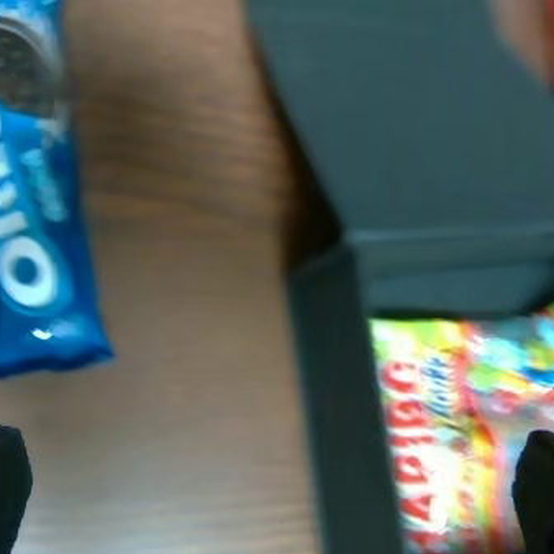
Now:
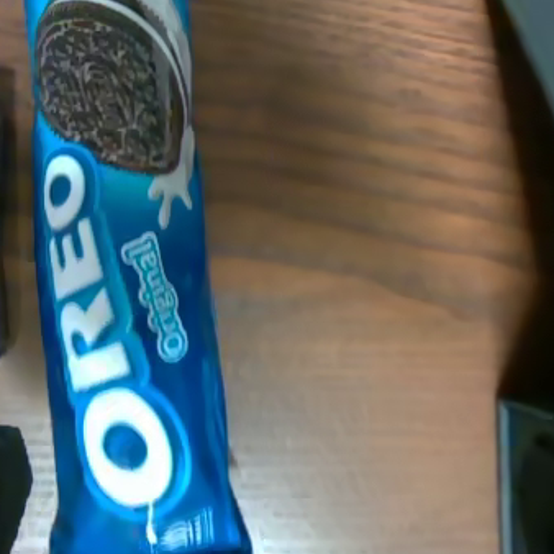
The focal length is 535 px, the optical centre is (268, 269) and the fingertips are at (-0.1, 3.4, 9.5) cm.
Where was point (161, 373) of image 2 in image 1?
[49, 228]
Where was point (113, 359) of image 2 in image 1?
[17, 220]
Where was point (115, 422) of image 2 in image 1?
[18, 255]
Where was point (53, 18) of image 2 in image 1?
out of view
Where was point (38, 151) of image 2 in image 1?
out of view
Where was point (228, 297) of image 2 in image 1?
[96, 215]
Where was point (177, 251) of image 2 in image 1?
[57, 163]
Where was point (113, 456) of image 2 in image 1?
[17, 277]
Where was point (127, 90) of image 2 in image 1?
[22, 73]
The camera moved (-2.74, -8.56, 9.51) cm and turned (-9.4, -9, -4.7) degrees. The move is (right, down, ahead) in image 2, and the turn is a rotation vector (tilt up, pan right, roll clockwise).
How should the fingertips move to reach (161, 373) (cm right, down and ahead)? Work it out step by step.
In image 1: (49, 228)
Lens distortion: small
Corrected for the turn = (49, 228) rotated by (9.4, 9, 4.7) degrees = (145, 128)
Parallax in y = 128 - 373 = -245 px
Pixels from centre = 128 - 269 = -141 px
Depth = (focal length * move down - pixels from centre * move ahead) / parallax = (535 * (-8.56) - (-141) * 9.51) / (-245) = (-4579.6 - (-1340.91)) / (-245) = -3238.69 / (-245) = 13.2 cm
Right of the camera = (x - centre x) * depth / focal length = (161 - 268) * 13.2 / 535 = -2.6 cm
Down from the camera = (y - centre y) * depth / focal length = (373 - 269) * 13.2 / 535 = 2.6 cm
Offset = (right, down, depth) - fingertips = (-2.6, 2.6, 13.2) - (-0.1, 3.4, 9.5) = (-2.5, -0.8, 3.7) cm
Between the fingers? no
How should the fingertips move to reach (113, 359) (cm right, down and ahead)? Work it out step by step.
In image 1: (17, 220)
Lens distortion: small
Corrected for the turn = (17, 220) rotated by (9.4, 9, 4.7) degrees = (115, 118)
Parallax in y = 118 - 359 = -241 px
Pixels from centre = 118 - 269 = -151 px
Depth = (focal length * move down - pixels from centre * move ahead) / parallax = (535 * (-8.56) - (-151) * 9.51) / (-241) = (-4579.6 - (-1436.01)) / (-241) = -3143.59 / (-241) = 13.0 cm
Right of the camera = (x - centre x) * depth / focal length = (113 - 268) * 13.0 / 535 = -3.8 cm
Down from the camera = (y - centre y) * depth / focal length = (359 - 269) * 13.0 / 535 = 2.2 cm
Offset = (right, down, depth) - fingertips = (-3.8, 2.2, 13.0) - (-0.1, 3.4, 9.5) = (-3.7, -1.2, 3.5) cm
Between the fingers? no
